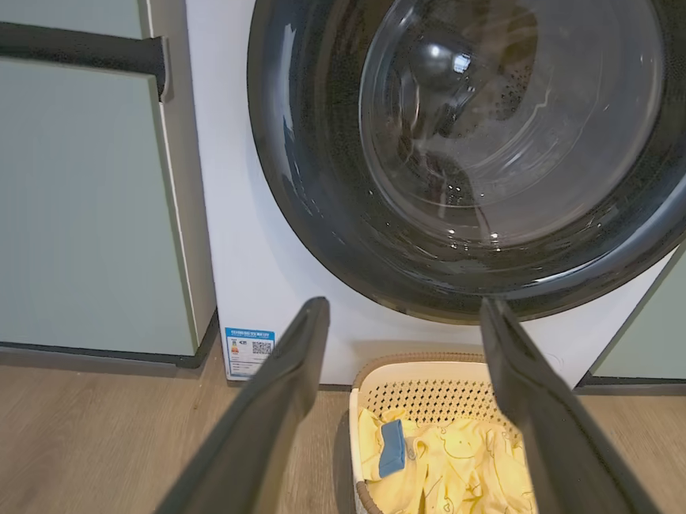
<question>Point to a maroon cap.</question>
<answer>Not in frame</answer>
